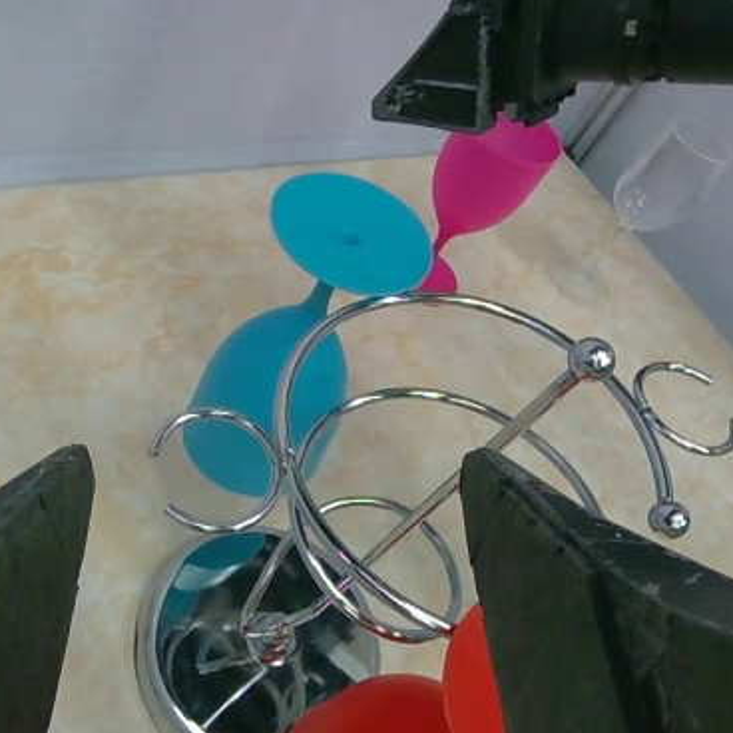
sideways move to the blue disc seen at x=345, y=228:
29 mm to the right
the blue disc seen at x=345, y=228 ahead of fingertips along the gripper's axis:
188 mm
